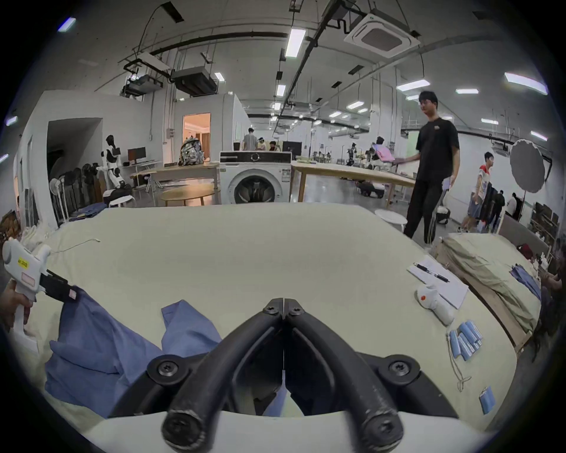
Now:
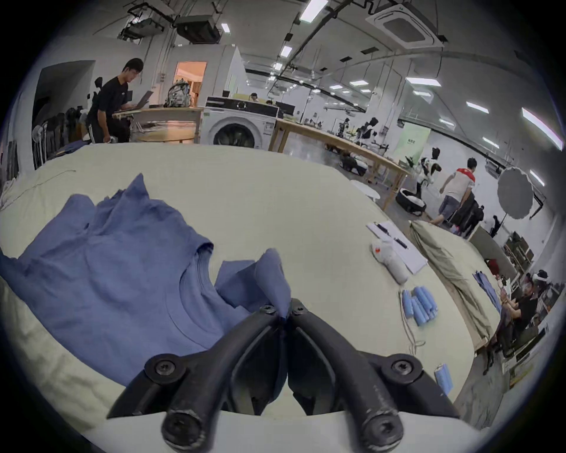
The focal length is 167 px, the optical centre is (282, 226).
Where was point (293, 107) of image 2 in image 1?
[300, 143]
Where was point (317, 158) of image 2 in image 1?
[334, 188]
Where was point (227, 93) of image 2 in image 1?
[238, 145]
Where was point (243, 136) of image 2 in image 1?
[261, 185]
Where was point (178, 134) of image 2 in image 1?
[198, 189]
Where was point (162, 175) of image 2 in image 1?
[194, 252]
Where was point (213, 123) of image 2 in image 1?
[231, 178]
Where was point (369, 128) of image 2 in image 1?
[377, 148]
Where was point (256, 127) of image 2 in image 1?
[274, 176]
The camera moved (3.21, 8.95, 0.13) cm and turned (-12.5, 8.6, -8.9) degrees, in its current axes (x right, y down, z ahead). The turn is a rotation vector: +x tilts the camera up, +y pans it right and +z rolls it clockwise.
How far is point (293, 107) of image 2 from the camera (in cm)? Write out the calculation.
Same point in image 1: (300, 143)
Lens distortion: too large to triangulate
Depth ≈ 629.5 cm
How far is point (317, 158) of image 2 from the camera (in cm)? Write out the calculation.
Same point in image 1: (334, 188)
Lens distortion: small
Without the rotation = (334, 188) rotated by (12.5, -8.6, 8.9) degrees = (318, 157)
Parallax in x = 318 - 317 = 1 px, too small to triangulate
Depth ≈ 447.9 cm
